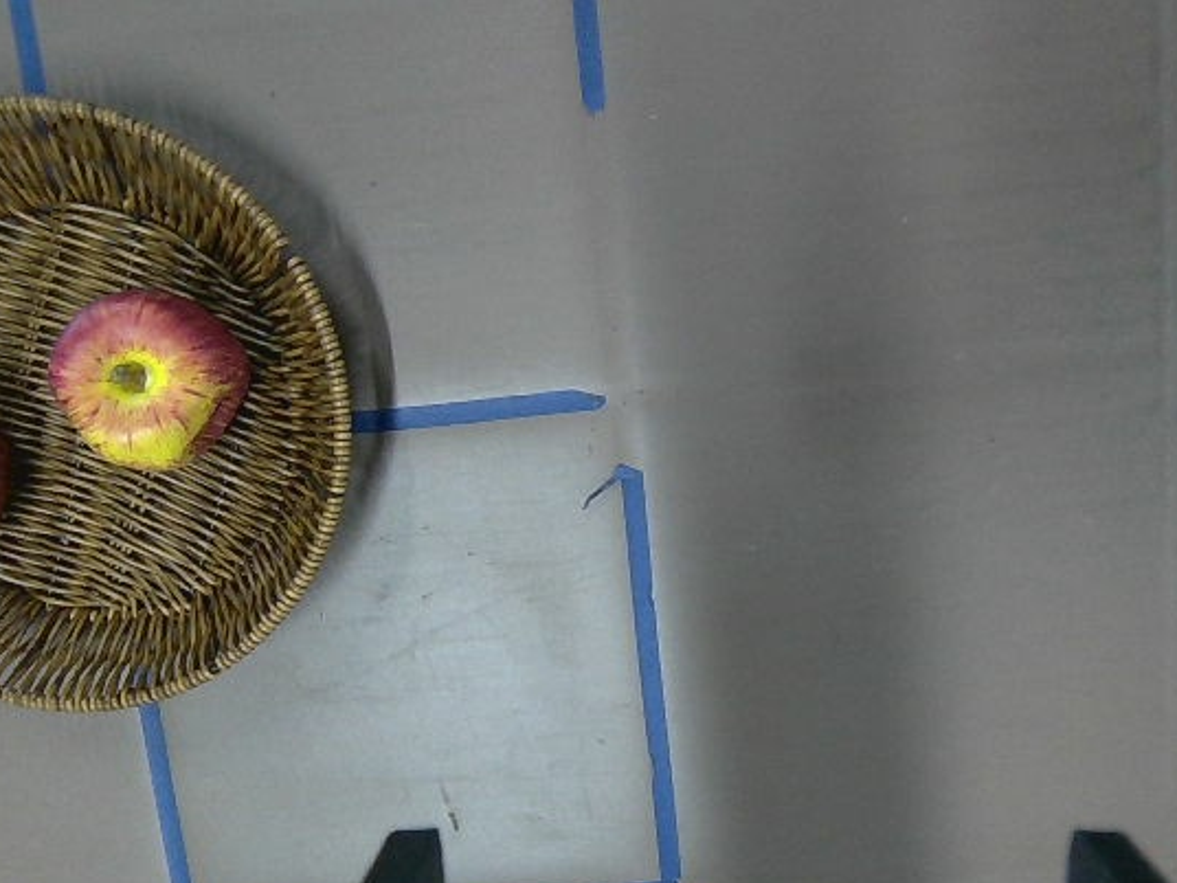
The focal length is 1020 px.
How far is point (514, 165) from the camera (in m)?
0.437
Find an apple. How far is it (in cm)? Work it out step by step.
Pixel: (148, 372)
Opposite edges: (83, 439), (210, 311)
Size in pixels = √((210 − 83)² + (439 − 311)²) = 180 px
Physical size ≈ 6.8 cm
Distance from the camera = focal length × physical size ÷ size in pixels = 1020 × 6.8 ÷ 180 = 38.5 cm
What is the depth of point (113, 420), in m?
0.384
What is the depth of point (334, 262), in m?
0.445
